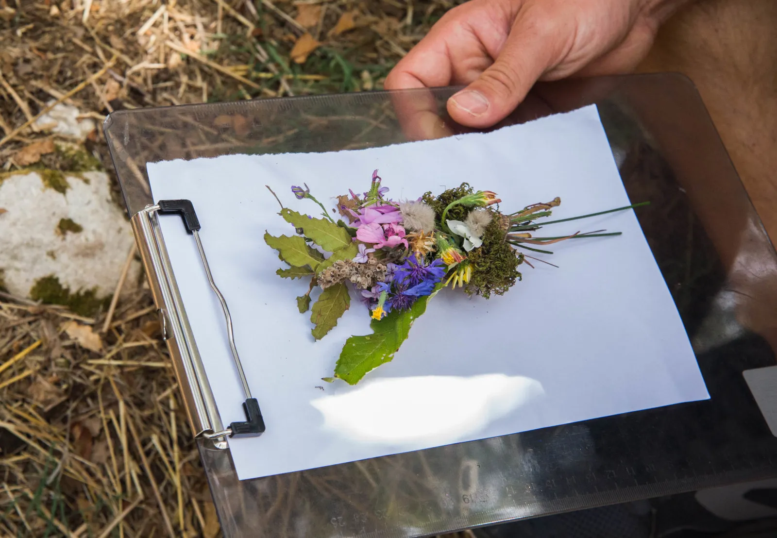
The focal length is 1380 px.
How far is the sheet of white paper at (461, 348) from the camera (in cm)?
58.7
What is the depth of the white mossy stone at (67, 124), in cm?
70.6
